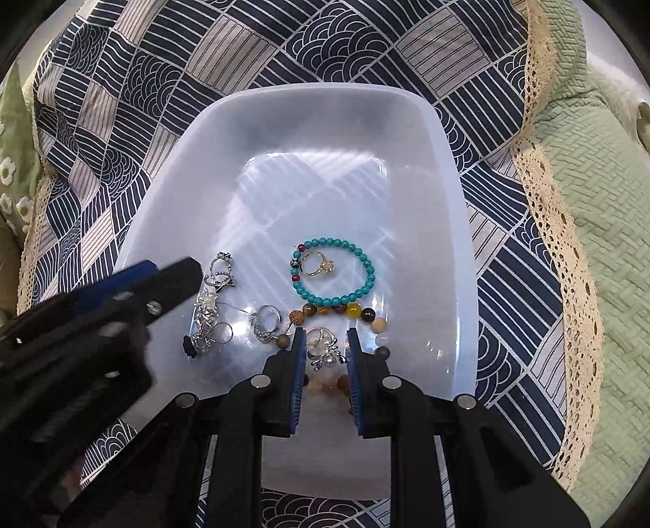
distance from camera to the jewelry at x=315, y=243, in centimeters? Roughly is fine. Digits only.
19
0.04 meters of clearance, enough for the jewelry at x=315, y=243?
no
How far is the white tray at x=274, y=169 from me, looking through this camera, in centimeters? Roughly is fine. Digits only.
23
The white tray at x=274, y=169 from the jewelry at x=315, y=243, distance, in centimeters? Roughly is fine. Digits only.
10
